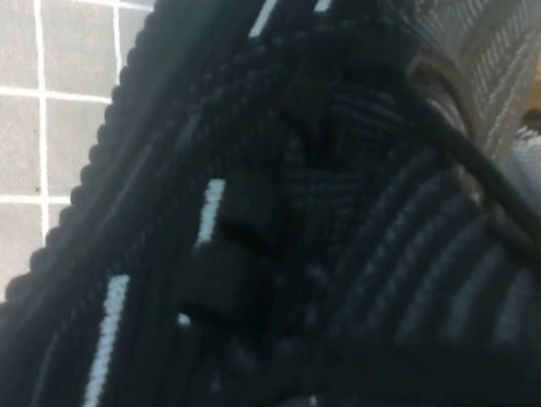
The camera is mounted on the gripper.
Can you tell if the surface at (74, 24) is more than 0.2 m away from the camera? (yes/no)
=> Yes
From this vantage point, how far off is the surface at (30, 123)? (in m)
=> 0.38
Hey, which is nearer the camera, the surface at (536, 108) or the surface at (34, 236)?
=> surface at (34, 236)
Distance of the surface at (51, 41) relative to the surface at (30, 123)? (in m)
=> 0.04
